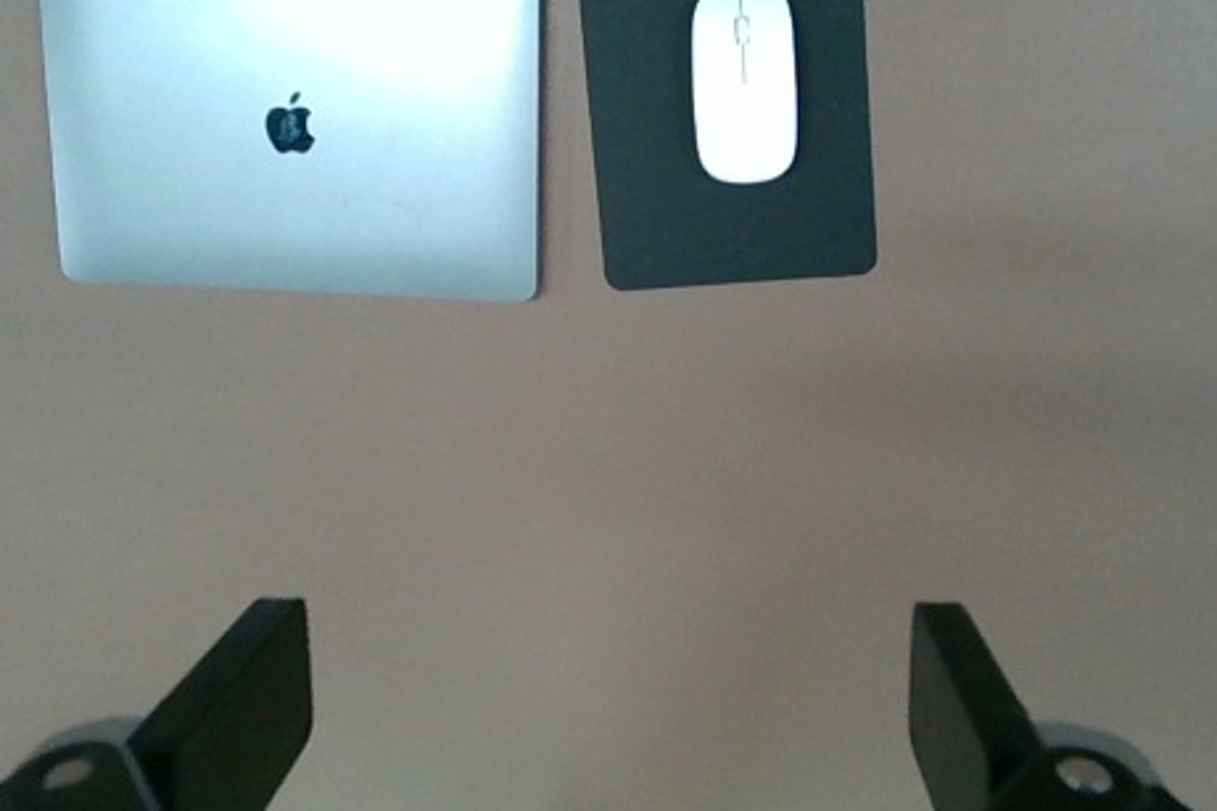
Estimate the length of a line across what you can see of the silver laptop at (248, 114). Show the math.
Physical size ≈ 30.3 cm
Edge pixels: (50, 111), (536, 120)
Size in the image = √((536 − 50)² + (120 − 111)²) = 486 px
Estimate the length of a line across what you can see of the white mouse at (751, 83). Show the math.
Physical size ≈ 5.8 cm
Edge pixels: (692, 83), (795, 83)
Size in the image = 795 − 692 = 103 px
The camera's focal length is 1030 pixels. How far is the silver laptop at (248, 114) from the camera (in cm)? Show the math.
Depth = focal length × physical size ÷ size in the image = 1030 × 30.3 ÷ 486 = 64.2 cm
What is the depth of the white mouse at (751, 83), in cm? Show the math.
Depth = focal length × physical size ÷ size in the image = 1030 × 5.8 ÷ 103 = 58.0 cm
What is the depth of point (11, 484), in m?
0.671
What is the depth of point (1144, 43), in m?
0.582
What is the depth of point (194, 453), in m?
0.659
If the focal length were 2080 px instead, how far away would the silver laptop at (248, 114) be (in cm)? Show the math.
Depth = focal length × physical size ÷ size in the image = 2080 × 30.3 ÷ 486 = 129.7 cm
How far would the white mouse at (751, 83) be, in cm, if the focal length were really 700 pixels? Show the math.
Depth = focal length × physical size ÷ size in the image = 700 × 5.8 ÷ 103 = 39.4 cm
